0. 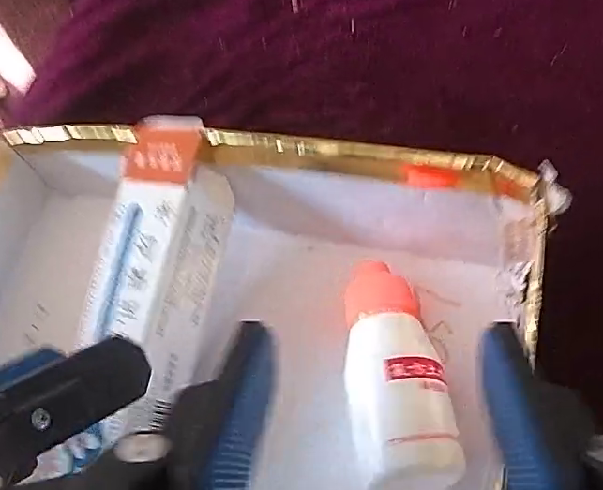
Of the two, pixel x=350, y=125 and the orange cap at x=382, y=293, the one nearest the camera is the orange cap at x=382, y=293.
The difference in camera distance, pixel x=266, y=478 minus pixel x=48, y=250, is -79 millimetres.
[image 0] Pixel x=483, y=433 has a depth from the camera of 156 millimetres.
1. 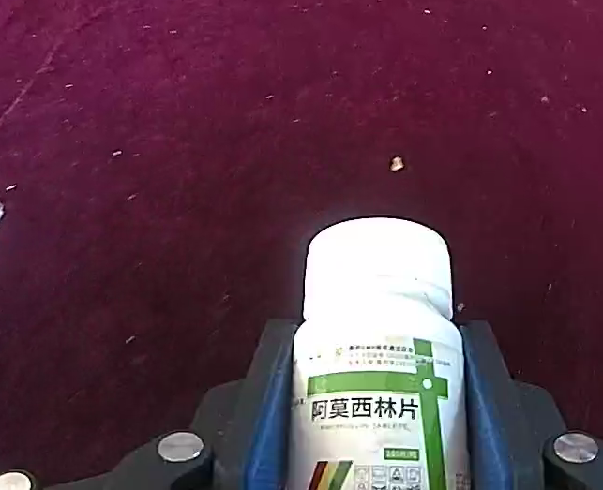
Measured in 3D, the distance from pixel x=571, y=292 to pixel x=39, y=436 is 164 millimetres.
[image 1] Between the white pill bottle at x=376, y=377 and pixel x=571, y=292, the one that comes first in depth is the white pill bottle at x=376, y=377.
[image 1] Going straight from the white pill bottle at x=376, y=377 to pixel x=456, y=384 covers 15 millimetres.
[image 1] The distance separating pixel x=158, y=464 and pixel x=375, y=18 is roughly 182 millimetres.
